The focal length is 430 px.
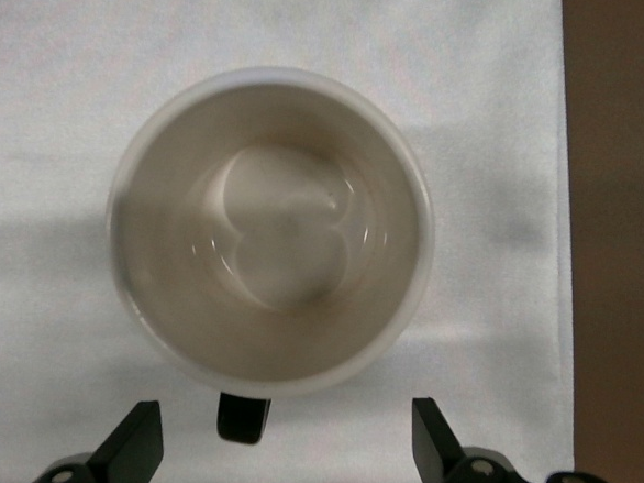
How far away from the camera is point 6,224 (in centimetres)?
20.2

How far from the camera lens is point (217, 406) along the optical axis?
206 mm

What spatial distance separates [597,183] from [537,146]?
37mm

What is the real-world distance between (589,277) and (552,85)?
9.4 cm

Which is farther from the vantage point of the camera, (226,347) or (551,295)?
(551,295)

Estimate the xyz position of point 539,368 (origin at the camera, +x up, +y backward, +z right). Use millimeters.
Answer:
(-61, -204, 104)

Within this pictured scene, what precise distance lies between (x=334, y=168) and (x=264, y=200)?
37mm

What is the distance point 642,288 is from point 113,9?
0.942ft

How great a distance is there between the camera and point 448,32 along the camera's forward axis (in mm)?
197

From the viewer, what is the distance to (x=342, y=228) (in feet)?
0.667

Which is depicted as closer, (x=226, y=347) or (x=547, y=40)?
(x=226, y=347)

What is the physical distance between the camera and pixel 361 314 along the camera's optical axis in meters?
0.200

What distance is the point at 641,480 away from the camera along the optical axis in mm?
216

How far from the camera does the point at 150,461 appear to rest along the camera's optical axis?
0.136m

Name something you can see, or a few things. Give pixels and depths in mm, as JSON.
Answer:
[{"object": "white mug", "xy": [271, 232], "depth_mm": 204}]

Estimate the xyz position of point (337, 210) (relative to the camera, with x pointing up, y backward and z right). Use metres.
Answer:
(0.014, -0.203, 0.007)

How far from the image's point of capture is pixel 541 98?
19.8cm

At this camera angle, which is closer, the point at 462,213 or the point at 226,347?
the point at 226,347
